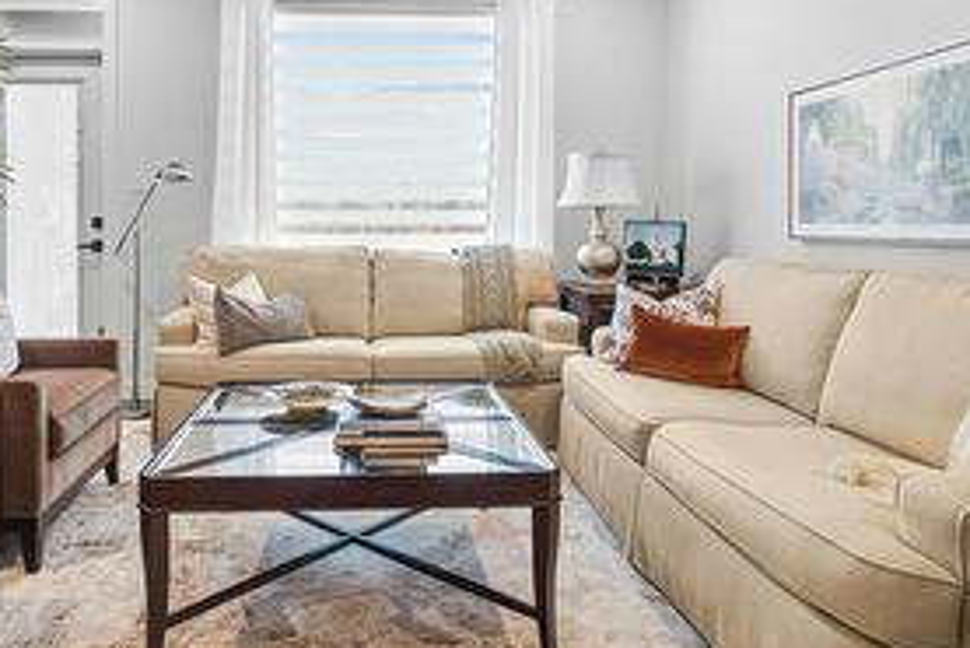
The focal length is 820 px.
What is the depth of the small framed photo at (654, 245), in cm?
416.8
